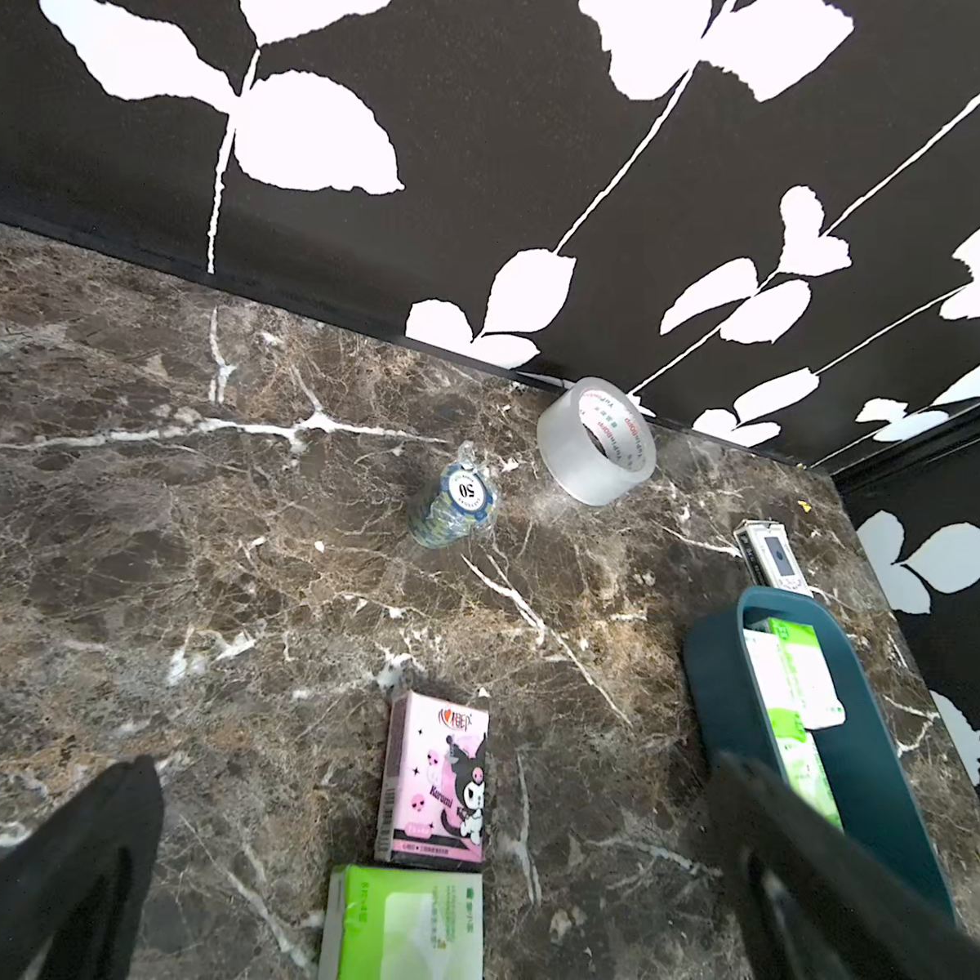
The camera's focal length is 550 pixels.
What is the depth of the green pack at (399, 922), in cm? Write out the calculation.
Actual size ≈ 7.4 cm
Opposite edges: (325, 922), (482, 922)
Apparent size = 482 - 325 = 157 px
Depth = focal length * actual size / apparent size = 550 * 7.4 / 157 = 25.9 cm
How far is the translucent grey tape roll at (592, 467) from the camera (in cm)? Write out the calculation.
Actual size ≈ 9.2 cm
Opposite edges: (562, 396), (629, 488)
Apparent size = sqrt((629 - 562)^2 + (488 - 396)^2) = 114 px
Depth = focal length * actual size / apparent size = 550 * 9.2 / 114 = 44.4 cm
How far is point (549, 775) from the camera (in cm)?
34.8
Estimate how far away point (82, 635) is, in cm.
25.6
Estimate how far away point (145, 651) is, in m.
0.267
